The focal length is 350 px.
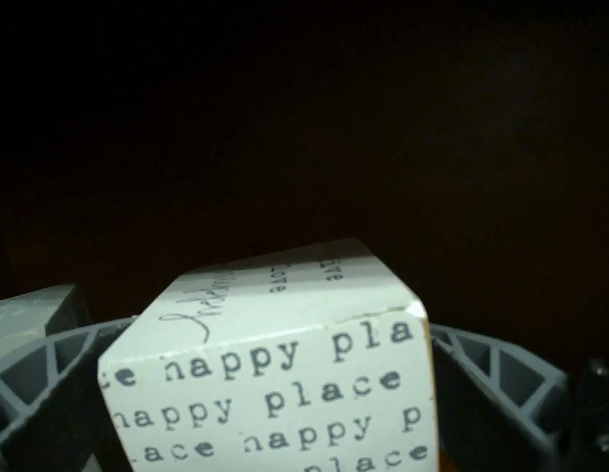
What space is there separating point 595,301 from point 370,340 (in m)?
0.276

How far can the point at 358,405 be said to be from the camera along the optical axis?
0.243 feet

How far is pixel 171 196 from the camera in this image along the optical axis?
13.11 inches

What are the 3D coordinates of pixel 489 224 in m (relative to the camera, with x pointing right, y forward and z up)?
(0.138, 0.260, 0.008)

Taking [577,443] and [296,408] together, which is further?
[296,408]

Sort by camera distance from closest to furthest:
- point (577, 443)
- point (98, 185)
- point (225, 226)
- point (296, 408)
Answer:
point (577, 443)
point (296, 408)
point (225, 226)
point (98, 185)

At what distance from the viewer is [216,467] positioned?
0.244 ft

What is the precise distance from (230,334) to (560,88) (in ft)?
0.907

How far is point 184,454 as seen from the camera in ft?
0.241

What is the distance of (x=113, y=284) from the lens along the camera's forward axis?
38.3 cm

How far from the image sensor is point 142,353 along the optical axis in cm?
7.1

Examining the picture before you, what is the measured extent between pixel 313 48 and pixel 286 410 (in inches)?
10.46

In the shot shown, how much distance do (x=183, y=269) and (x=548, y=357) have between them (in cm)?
33.5

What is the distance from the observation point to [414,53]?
24.7 centimetres

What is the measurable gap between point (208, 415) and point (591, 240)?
0.289 metres

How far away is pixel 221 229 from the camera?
32.5cm

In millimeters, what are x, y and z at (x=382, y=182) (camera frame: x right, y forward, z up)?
(61, 275, 42)

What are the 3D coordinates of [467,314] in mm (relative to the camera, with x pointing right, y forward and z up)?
(130, 279, -62)

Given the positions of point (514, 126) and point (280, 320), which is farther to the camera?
point (514, 126)

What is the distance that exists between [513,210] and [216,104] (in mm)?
252

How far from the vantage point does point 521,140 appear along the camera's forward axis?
0.242 meters

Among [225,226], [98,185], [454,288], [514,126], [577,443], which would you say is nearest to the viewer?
[577,443]

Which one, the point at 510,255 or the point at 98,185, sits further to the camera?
the point at 98,185
